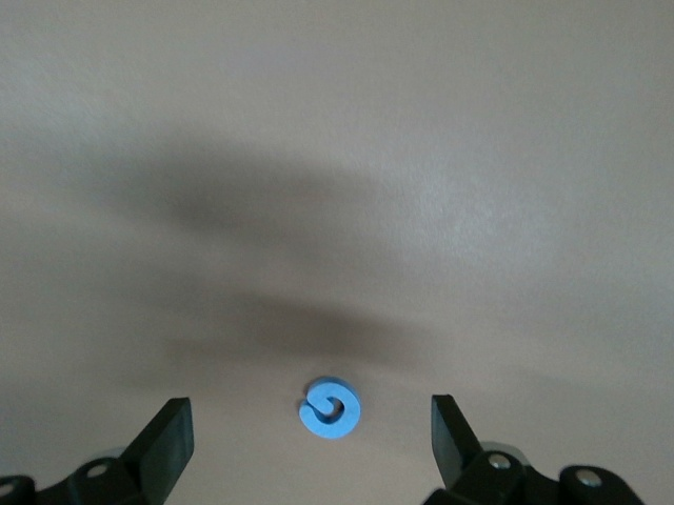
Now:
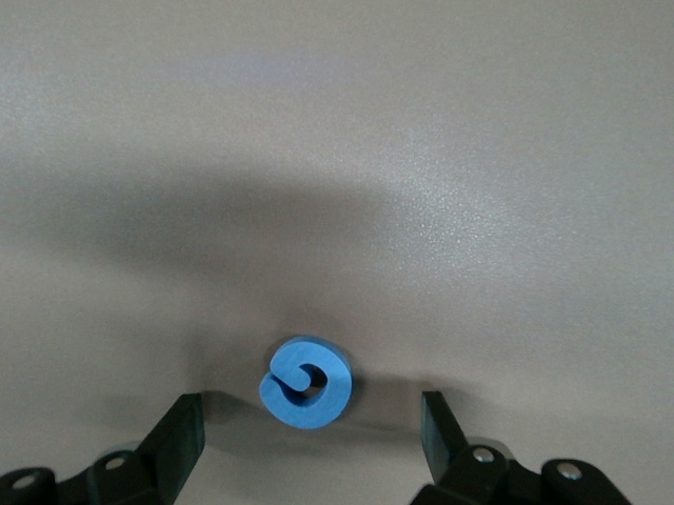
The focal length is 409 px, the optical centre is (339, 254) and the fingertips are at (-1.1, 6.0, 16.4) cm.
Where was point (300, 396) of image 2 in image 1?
[327, 417]
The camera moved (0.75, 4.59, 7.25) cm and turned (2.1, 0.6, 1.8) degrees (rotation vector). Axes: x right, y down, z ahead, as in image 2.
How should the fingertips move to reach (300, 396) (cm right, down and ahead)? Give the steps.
Same point in image 1: (327, 417)
Lens distortion: small
Corrected for the turn = (327, 417) rotated by (-2.1, -0.6, -1.8) degrees = (328, 435)
Shift in y = 435 − 396 = 39 px
Pixels from centre = 435 − 254 = 181 px
Depth = (focal length × move down − pixels from centre × move ahead) / shift = (409 × 4.59 − 181 × 7.25) / 39 = (1877.31 − 1312.25) / 39 = 565.06 / 39 = 14.5 cm
Right of the camera = (x − centre x) × depth / focal length = (300 − 339) × 14.5 / 409 = -1.4 cm
Down from the camera = (y − centre y) × depth / focal length = (396 − 254) × 14.5 / 409 = 5.0 cm
From the fingertips = (right, down, depth) − fingertips = (-1.4, 5.0, 14.5) − (-1.1, 6.0, 16.4) = (-0.3, -1.0, -1.9) cm
If I closed now, would that point be between the fingertips? maybe
